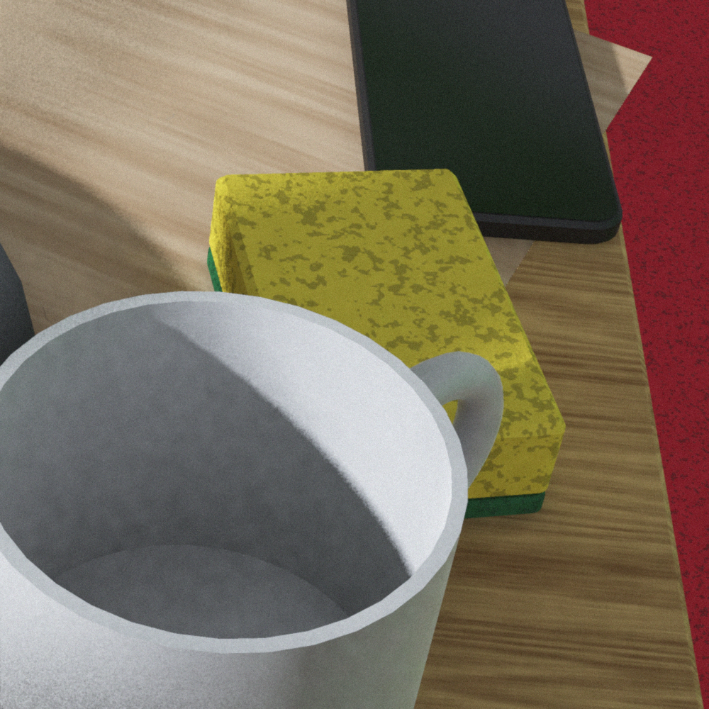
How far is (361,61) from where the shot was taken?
0.57m

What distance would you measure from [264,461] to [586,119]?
20.8 centimetres

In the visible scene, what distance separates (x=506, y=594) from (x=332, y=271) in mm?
91

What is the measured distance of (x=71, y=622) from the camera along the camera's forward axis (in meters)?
0.31

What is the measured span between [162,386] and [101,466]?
2.4 centimetres

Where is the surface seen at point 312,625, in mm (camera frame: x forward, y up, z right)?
(405, -59, -9)

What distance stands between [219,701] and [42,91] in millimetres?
278

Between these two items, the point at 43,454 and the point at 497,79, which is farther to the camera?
the point at 497,79

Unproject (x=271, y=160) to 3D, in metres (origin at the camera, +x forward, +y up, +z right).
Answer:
(0.536, 0.056, -0.024)

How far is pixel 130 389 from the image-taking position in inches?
14.94

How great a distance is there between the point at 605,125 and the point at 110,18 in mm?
157

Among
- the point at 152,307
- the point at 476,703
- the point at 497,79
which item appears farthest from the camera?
the point at 497,79

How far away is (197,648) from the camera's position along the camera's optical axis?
30.4cm

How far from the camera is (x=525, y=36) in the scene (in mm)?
591

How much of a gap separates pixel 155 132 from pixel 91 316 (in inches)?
7.34

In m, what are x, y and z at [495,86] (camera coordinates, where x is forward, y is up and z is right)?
(0.567, 0.082, 0.043)

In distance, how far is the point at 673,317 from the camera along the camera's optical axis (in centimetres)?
170.4

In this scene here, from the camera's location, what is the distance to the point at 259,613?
0.41 meters

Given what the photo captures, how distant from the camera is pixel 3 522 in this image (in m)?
0.37

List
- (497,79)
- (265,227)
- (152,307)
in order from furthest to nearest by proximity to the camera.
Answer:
(497,79), (265,227), (152,307)

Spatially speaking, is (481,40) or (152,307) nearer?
(152,307)

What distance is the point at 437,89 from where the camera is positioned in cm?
56.1

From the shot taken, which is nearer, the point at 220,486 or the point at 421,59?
the point at 220,486
